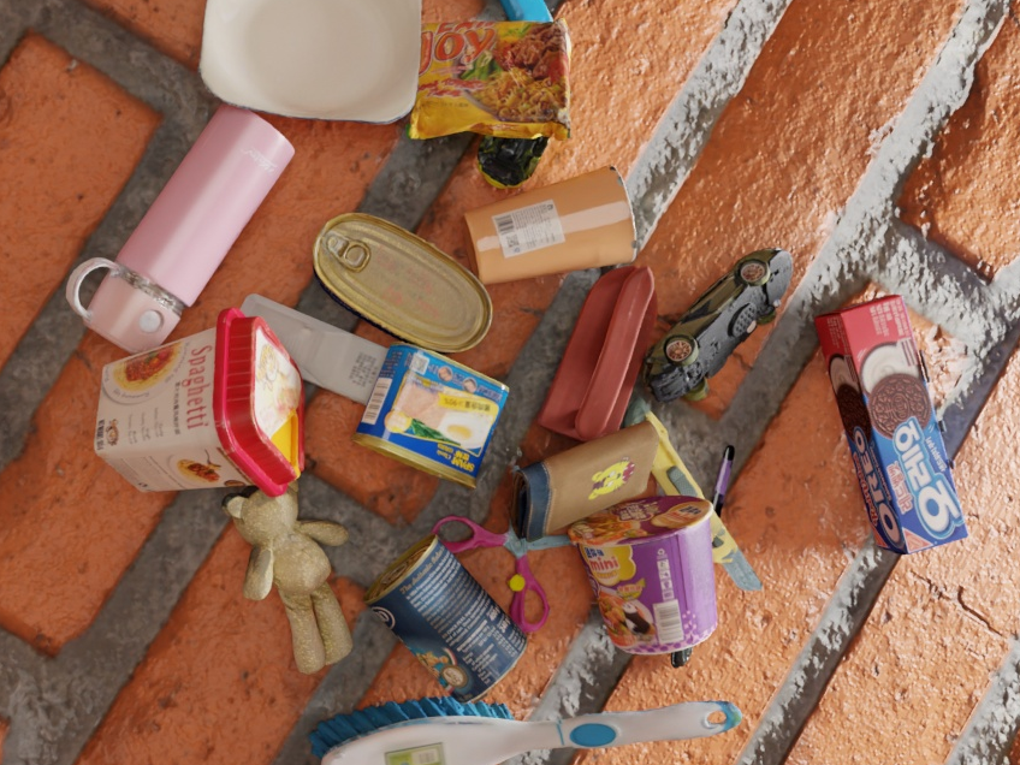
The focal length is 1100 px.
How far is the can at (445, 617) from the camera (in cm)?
84.5
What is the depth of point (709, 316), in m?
0.862
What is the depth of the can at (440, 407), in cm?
84.7
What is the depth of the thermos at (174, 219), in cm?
82.1
